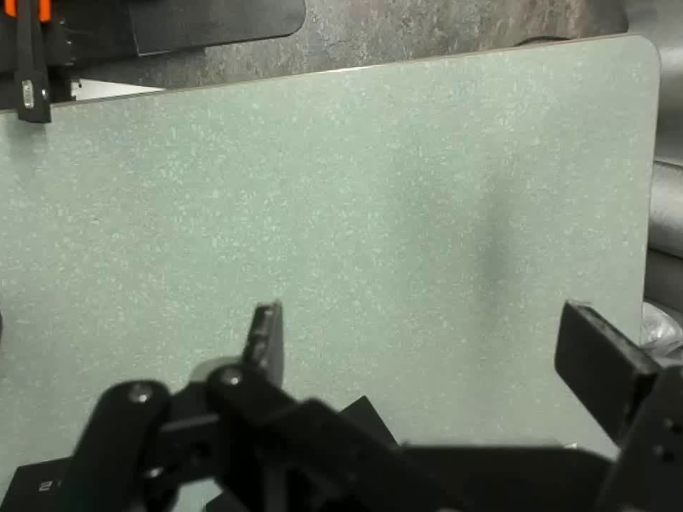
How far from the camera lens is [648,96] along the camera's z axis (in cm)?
56.8

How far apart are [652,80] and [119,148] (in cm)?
53.5

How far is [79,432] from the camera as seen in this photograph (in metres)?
0.471

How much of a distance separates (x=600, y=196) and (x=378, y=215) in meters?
0.259

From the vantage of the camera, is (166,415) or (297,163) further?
(297,163)

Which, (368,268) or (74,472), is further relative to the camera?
(368,268)

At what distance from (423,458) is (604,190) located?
574 mm

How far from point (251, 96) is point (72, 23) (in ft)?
0.475

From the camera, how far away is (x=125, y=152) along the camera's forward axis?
0.424 m

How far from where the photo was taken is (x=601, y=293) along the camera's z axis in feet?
2.038

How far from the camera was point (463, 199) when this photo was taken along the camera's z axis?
0.533 m

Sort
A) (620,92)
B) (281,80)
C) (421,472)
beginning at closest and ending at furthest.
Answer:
(421,472) < (281,80) < (620,92)

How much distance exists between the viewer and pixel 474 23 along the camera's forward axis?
1.199 meters

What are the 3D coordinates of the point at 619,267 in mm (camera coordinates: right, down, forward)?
(320, 13, 619)

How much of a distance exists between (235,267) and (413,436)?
28.5 centimetres

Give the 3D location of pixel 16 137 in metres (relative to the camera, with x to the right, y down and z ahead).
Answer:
(-0.254, -0.093, 0.397)

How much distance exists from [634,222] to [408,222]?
0.917 ft

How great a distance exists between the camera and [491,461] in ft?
0.303

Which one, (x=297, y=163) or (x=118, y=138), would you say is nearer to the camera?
(x=118, y=138)

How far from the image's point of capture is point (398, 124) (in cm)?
49.0

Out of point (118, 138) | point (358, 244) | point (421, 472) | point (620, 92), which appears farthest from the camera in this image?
point (620, 92)

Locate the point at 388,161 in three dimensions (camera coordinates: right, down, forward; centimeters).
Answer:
(4.4, -9.0, 49.7)

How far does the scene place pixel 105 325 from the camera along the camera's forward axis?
0.454 m
